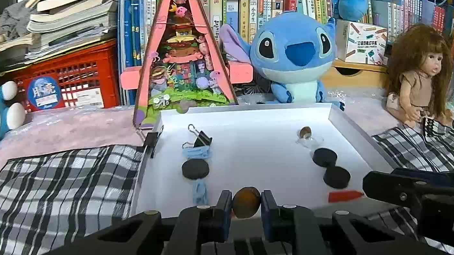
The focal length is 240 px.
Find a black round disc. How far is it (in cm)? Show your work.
Pixel: (193, 168)
Opposite edges: (182, 169), (209, 169)
Apparent size = 209 - 182 = 27 px
True size ≈ 3.4 cm
Distance = focal length · true size / apparent size = 240 · 3.4 / 27 = 30.2 cm
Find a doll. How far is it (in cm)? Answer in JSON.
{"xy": [419, 65], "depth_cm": 41.6}
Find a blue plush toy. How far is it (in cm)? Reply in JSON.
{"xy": [291, 50], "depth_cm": 35.2}
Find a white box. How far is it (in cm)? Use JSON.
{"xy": [361, 43], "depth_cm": 48.8}
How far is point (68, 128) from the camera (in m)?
0.355
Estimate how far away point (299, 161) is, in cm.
31.8
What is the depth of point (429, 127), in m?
0.418
